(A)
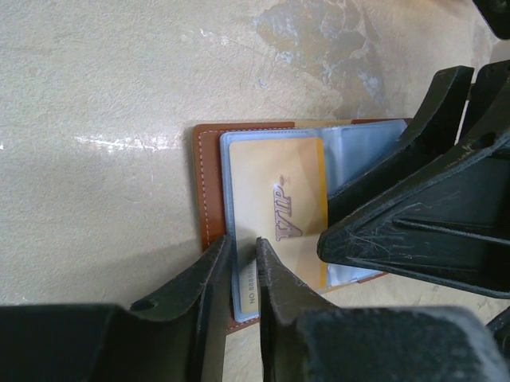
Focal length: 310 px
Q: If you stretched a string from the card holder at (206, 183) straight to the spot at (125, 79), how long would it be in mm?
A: approximately 54 mm
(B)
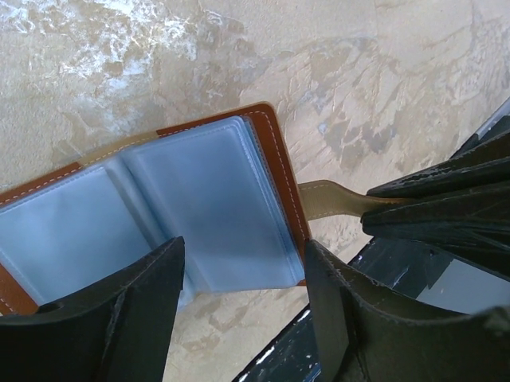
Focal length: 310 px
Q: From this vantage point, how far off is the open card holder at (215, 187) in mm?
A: approximately 141 mm
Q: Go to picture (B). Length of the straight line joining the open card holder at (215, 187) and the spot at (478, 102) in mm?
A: approximately 351 mm
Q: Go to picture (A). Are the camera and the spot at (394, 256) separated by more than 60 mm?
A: yes
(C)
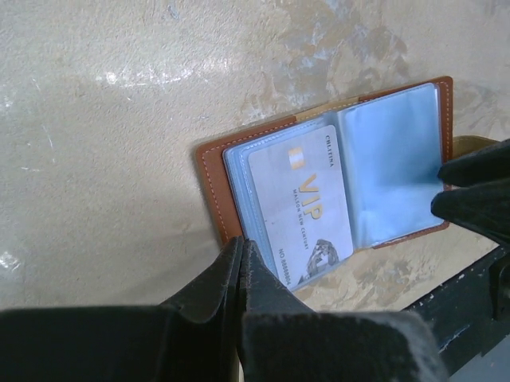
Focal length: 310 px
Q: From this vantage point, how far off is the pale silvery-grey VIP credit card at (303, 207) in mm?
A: approximately 172 mm
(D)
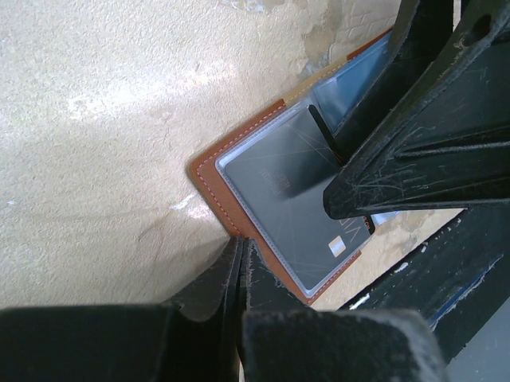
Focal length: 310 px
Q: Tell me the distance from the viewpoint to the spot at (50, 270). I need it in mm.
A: approximately 114 mm
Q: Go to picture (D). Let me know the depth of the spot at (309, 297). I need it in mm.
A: approximately 170 mm
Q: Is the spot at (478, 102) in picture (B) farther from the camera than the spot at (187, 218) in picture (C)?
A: yes
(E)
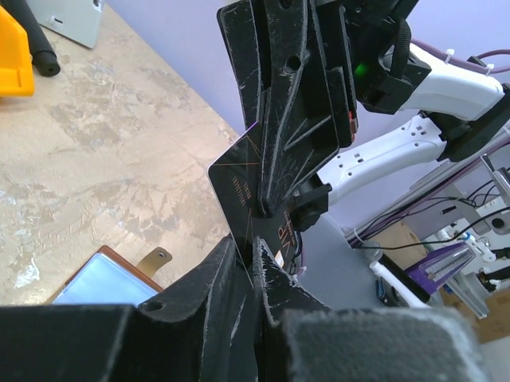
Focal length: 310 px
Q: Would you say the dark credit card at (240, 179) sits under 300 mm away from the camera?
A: yes
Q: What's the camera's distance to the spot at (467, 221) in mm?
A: approximately 792 mm
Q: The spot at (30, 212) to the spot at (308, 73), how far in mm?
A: approximately 291 mm
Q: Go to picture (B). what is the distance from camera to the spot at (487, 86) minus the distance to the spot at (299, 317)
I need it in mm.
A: approximately 99 mm
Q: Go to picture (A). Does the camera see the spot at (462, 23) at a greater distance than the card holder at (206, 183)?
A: yes
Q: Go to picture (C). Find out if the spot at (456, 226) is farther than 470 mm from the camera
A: no
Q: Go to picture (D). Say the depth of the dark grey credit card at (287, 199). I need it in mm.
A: approximately 155 mm
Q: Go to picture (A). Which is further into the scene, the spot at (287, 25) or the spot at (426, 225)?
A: the spot at (287, 25)
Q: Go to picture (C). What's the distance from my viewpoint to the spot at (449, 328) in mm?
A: approximately 295 mm
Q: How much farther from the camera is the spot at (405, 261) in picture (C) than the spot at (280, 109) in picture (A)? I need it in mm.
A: 80 mm
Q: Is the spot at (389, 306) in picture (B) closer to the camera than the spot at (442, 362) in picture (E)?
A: no
